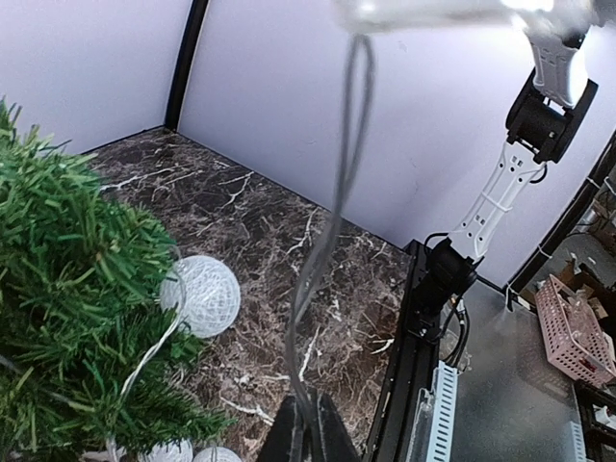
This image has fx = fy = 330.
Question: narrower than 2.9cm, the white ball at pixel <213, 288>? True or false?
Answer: false

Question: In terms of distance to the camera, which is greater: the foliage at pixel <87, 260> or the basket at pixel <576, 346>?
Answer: the basket

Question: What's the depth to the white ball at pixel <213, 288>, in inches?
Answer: The camera is 6.8in from the white ball at pixel <213, 288>.

